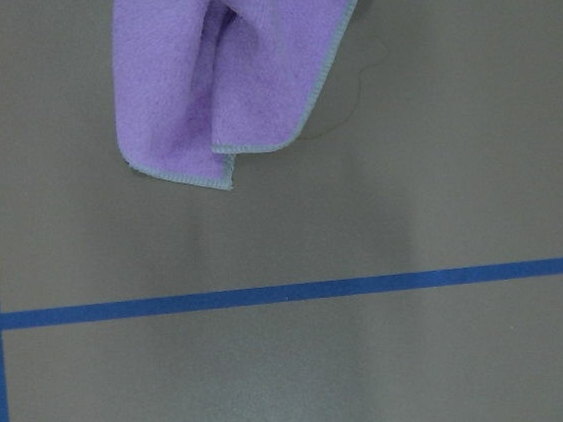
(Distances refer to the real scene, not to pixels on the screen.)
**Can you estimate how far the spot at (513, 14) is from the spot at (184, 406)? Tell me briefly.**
Somewhere around 31.4 cm.

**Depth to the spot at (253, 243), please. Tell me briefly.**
Depth: 27.8 cm.

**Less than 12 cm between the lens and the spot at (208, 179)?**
No

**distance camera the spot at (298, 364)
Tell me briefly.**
27.9 cm, roughly.

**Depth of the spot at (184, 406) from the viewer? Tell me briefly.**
Roughly 27.3 cm from the viewpoint.

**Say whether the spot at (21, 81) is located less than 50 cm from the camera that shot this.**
Yes

